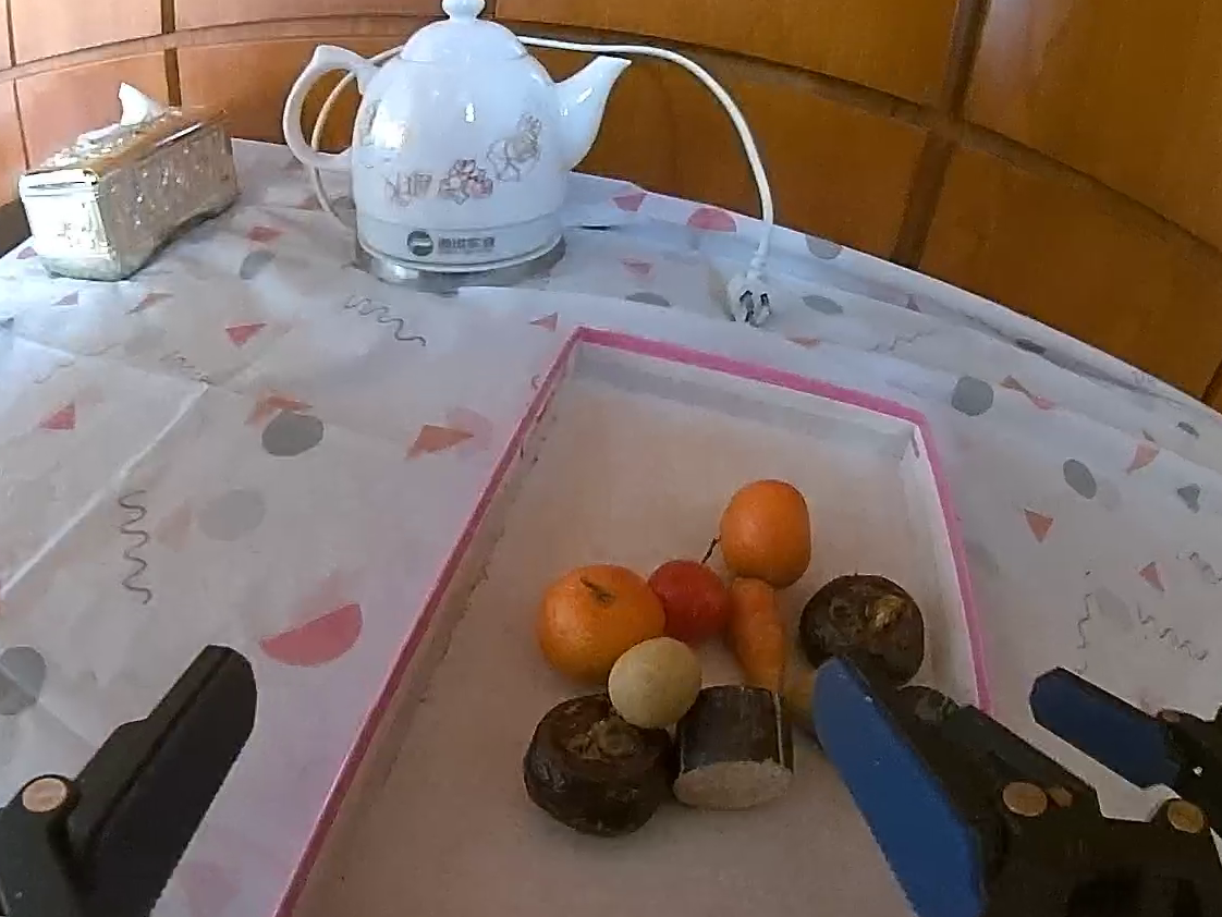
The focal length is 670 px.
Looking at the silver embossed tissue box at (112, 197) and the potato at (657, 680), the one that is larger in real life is the silver embossed tissue box.
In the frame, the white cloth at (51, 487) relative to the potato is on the left.
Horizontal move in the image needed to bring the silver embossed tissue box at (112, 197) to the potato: right.
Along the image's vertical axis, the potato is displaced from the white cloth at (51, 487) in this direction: down.
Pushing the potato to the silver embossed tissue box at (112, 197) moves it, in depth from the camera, farther
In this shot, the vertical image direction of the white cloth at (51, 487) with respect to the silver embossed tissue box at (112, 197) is down.
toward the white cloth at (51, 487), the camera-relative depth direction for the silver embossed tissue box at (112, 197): closer
